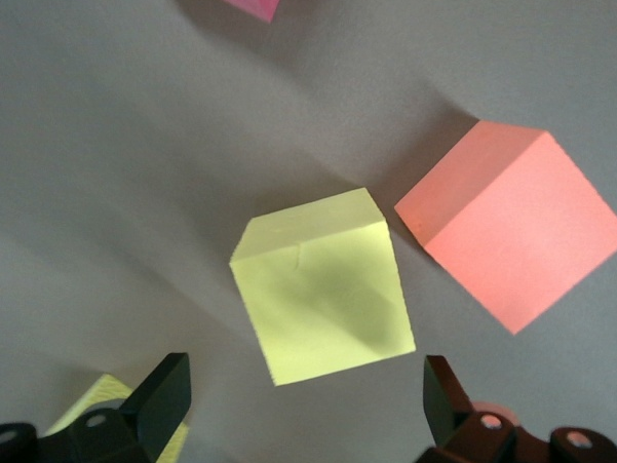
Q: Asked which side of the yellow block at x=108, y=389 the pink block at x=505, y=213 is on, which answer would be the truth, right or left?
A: right
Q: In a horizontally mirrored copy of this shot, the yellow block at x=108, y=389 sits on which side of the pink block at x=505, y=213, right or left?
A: right
